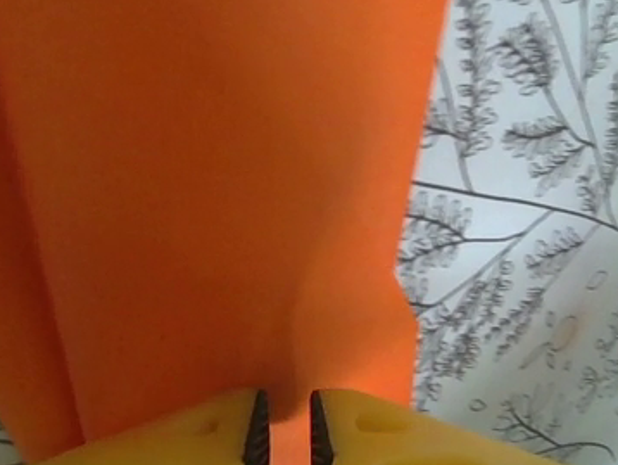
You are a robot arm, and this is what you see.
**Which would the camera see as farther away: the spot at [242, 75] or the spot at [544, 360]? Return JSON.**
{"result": "spot at [544, 360]"}

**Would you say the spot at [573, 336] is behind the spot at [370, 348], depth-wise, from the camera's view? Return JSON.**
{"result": true}

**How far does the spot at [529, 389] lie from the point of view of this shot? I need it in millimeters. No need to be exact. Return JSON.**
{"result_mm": 152}

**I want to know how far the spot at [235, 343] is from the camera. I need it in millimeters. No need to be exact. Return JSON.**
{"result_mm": 86}

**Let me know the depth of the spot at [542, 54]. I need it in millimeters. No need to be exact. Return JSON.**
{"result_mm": 107}

